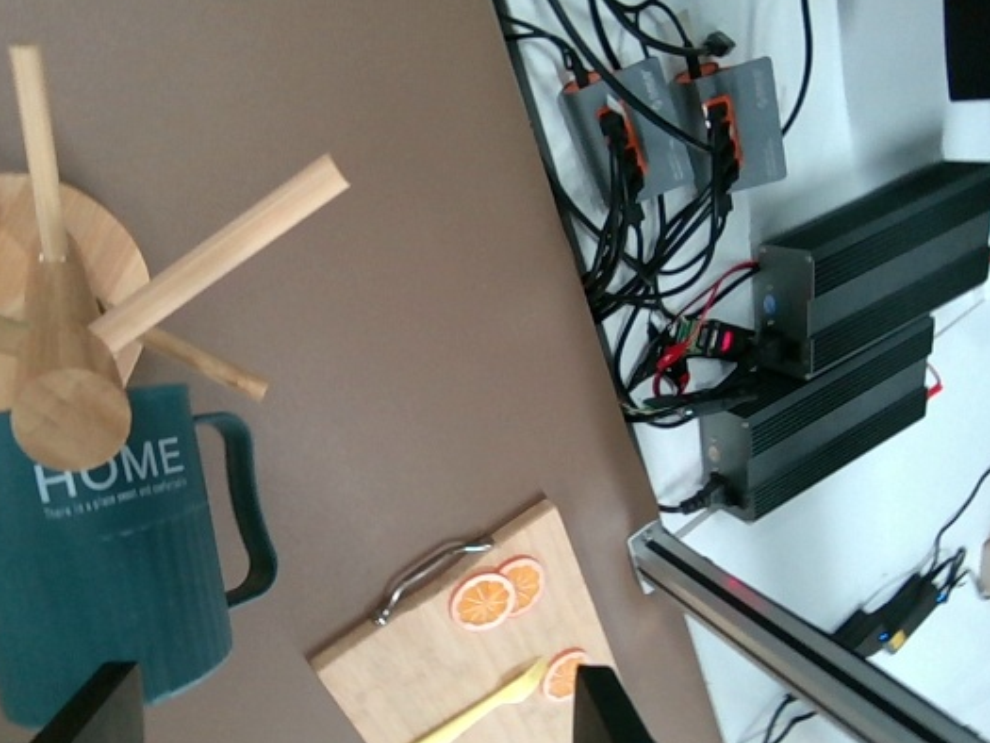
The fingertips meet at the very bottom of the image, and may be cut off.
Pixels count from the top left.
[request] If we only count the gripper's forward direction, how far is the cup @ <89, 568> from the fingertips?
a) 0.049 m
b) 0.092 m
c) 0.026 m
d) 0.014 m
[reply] a) 0.049 m
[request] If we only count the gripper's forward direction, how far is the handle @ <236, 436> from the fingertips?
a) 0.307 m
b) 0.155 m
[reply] b) 0.155 m
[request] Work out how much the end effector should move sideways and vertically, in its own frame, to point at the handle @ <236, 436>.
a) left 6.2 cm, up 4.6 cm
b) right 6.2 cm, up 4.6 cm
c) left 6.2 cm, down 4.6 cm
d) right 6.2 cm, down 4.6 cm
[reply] a) left 6.2 cm, up 4.6 cm
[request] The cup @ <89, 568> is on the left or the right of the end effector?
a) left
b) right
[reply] a) left
